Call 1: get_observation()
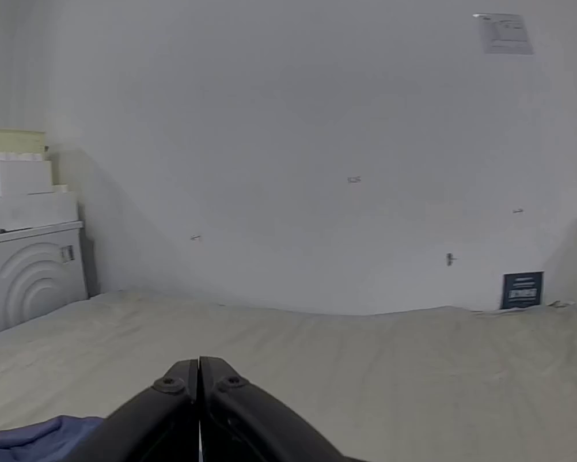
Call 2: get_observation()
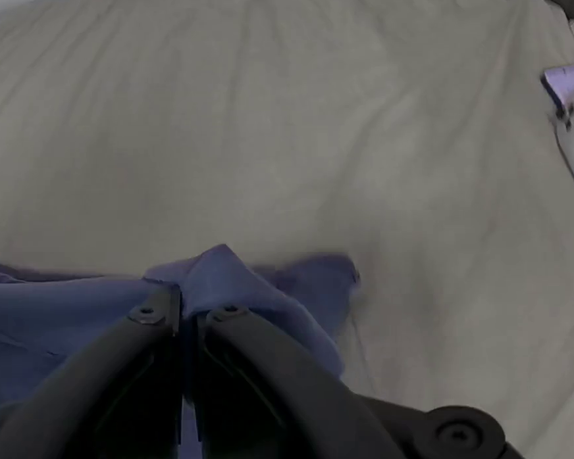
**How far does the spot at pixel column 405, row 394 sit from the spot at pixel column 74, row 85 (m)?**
0.563

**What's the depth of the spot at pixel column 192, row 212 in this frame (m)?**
0.338

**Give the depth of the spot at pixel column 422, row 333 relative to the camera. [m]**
0.271

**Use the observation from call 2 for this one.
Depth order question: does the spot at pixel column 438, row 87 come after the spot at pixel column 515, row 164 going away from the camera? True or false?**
True

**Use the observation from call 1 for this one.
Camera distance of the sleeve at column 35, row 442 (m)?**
0.381

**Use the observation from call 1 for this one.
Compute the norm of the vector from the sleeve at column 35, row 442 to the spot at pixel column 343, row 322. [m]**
0.915

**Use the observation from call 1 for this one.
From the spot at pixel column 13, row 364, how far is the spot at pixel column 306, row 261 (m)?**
1.028

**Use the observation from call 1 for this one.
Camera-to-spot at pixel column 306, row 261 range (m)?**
1.223

